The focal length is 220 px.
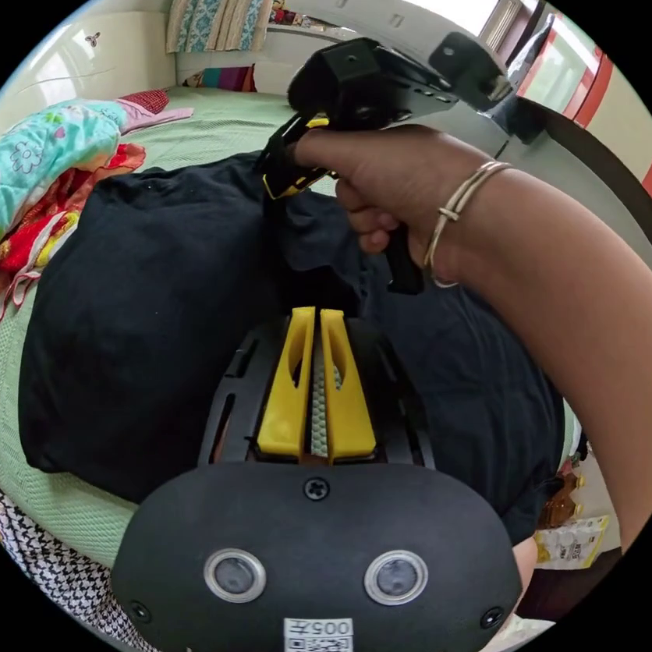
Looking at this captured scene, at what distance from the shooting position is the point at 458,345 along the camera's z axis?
315 millimetres

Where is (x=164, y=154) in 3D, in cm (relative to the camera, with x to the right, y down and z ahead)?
(-41.0, -43.7, 35.4)

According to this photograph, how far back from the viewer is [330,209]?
1.010ft

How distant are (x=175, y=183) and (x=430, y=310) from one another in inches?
17.89

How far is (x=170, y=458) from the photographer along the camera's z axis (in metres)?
0.130

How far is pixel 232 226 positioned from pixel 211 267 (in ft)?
0.233

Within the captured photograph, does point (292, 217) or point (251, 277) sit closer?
point (251, 277)

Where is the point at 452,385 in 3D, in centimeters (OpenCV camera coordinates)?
(18.5, 8.7, 28.2)

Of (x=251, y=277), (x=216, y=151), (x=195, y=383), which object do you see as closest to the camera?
(x=195, y=383)

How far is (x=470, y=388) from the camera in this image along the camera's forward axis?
290mm

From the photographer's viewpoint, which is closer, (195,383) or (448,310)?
(195,383)

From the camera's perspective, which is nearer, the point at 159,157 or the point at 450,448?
the point at 450,448

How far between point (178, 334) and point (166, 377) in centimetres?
4.0

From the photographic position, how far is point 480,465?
0.759ft

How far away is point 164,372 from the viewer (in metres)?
0.147

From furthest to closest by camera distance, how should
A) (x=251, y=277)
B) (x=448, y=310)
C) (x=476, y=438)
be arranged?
1. (x=448, y=310)
2. (x=476, y=438)
3. (x=251, y=277)

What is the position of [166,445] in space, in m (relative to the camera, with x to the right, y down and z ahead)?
(-0.128, 0.098, 0.131)

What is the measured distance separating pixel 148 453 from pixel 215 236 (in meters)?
0.232

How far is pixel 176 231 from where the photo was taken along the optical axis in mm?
209

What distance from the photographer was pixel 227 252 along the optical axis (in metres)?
0.219

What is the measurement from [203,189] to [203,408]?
0.961 ft

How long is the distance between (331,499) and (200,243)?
0.259 meters

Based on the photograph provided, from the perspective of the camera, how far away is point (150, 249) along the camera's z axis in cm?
19.0
